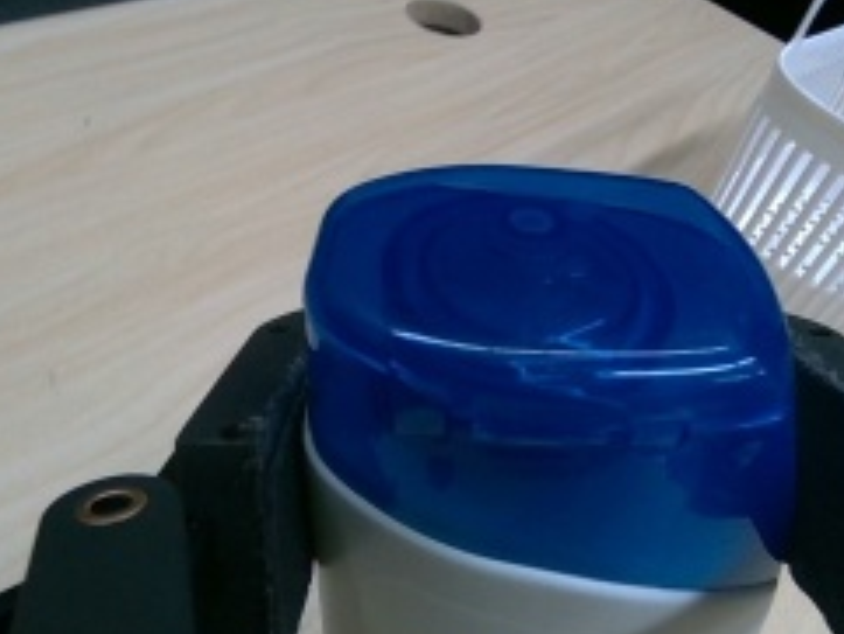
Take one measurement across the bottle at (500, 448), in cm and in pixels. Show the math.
Real size ≈ 5.0 cm
Endpoints: (306, 448), (793, 448)
Size in the image = 793 − 306 = 487 px
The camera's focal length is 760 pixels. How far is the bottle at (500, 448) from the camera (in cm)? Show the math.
Depth = focal length × real size / size in the image = 760 × 5.0 / 487 = 7.8 cm
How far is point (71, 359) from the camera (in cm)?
25.3
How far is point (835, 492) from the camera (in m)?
0.080
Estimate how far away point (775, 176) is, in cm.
31.7
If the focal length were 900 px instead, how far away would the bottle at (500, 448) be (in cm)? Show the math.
Depth = focal length × real size / size in the image = 900 × 5.0 / 487 = 9.2 cm
